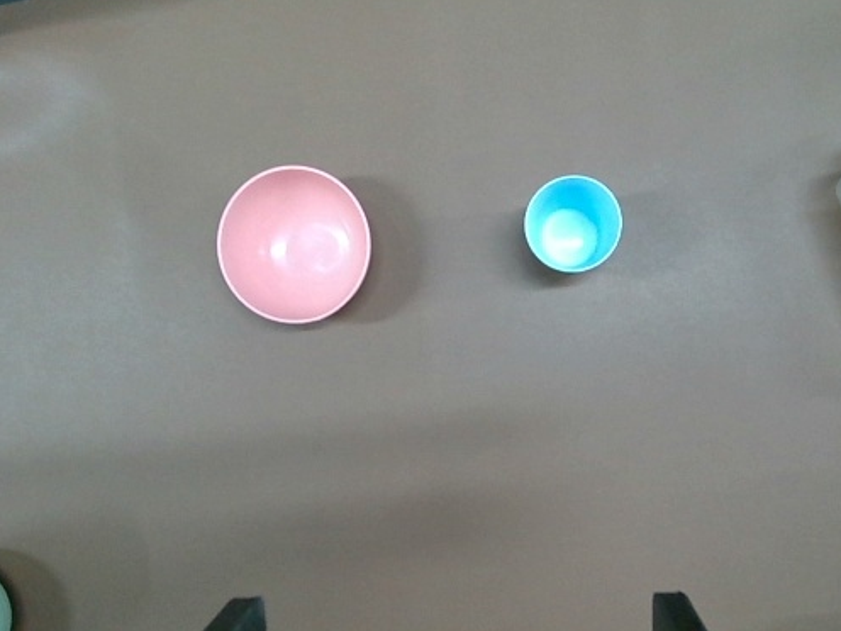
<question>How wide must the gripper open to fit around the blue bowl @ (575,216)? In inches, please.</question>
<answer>3.2 in</answer>
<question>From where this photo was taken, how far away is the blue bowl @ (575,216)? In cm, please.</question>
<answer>59.2 cm</answer>
